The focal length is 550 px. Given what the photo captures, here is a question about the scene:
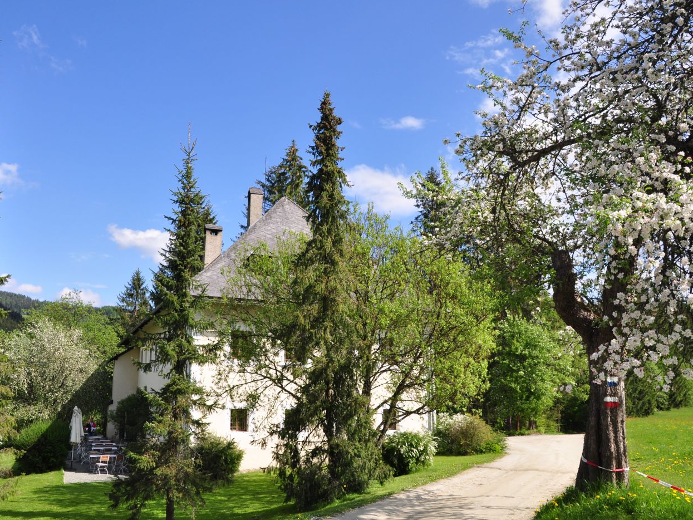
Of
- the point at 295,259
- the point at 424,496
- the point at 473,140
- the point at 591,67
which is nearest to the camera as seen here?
the point at 591,67

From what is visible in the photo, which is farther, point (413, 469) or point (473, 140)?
point (413, 469)

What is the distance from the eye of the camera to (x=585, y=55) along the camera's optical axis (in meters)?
8.38

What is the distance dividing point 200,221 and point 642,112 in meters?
10.8

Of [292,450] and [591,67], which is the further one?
[292,450]

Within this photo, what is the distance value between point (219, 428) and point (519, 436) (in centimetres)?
1782

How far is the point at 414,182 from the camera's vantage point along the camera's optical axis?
64.2 ft

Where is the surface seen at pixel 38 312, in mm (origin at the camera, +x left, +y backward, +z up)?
(33739, -59552, -5766)

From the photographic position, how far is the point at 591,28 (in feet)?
28.7

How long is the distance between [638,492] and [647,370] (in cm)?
218

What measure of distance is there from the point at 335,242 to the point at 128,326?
4358 cm

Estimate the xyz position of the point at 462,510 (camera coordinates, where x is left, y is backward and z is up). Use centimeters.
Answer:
(-245, -1190, -531)

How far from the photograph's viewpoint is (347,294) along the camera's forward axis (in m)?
15.6

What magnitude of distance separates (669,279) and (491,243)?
4.70 meters

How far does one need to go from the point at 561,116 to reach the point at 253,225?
56.4 feet

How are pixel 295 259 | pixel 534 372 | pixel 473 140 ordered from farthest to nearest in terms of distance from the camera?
pixel 534 372 > pixel 295 259 > pixel 473 140

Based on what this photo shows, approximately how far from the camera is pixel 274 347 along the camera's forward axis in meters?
16.5

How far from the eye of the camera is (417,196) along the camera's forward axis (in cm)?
2022

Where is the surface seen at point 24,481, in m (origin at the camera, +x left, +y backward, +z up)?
(13.35, -22.57, -9.18)

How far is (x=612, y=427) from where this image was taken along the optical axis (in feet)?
31.0

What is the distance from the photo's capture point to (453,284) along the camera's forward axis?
1717cm

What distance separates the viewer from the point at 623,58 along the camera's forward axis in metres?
8.14

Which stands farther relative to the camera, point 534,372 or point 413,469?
point 534,372
